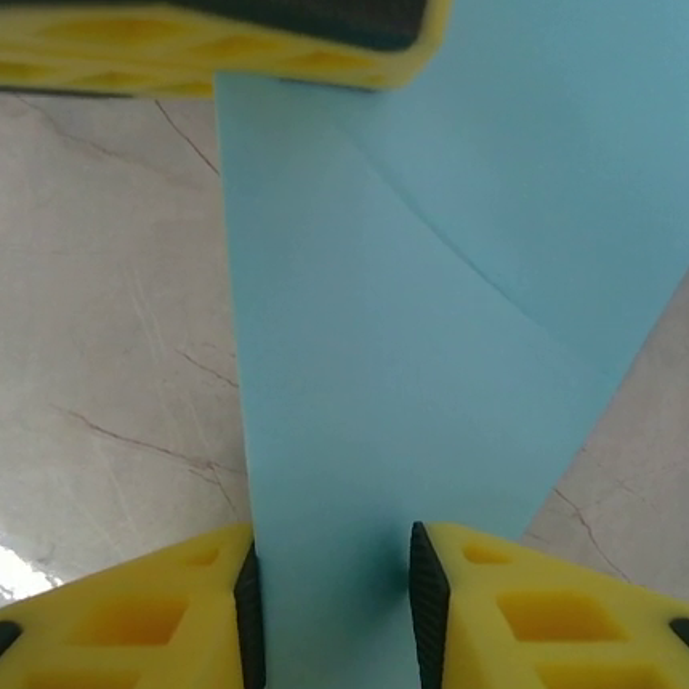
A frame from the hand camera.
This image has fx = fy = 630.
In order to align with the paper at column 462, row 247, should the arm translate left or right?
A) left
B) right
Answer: B) right
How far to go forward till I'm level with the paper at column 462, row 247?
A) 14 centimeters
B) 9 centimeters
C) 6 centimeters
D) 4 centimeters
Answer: D) 4 centimeters
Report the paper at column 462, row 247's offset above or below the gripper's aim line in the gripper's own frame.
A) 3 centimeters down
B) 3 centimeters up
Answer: B) 3 centimeters up
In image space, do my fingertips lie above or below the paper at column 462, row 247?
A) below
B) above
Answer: A) below
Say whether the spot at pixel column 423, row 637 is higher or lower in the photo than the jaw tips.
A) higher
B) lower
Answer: B) lower
